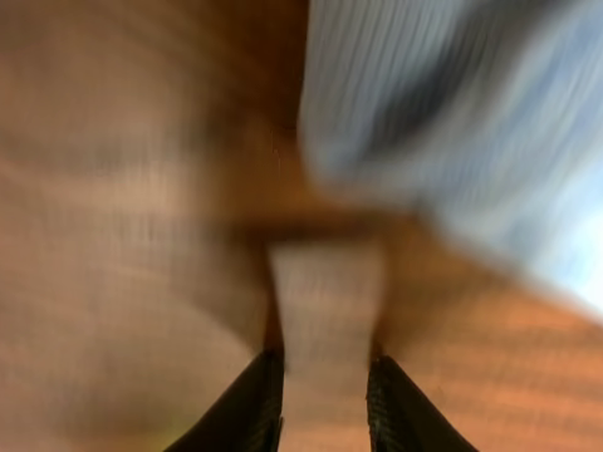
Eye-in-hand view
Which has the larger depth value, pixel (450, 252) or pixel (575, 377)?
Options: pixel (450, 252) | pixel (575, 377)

pixel (575, 377)

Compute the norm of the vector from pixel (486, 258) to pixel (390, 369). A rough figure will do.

3 cm

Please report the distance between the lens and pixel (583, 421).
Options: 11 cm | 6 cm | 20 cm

11 cm

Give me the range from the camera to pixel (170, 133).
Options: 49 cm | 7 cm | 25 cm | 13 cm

7 cm

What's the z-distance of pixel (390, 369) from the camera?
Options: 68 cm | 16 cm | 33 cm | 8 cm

8 cm

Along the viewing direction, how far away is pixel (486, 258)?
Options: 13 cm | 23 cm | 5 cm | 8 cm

8 cm

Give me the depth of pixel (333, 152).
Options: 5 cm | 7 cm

7 cm

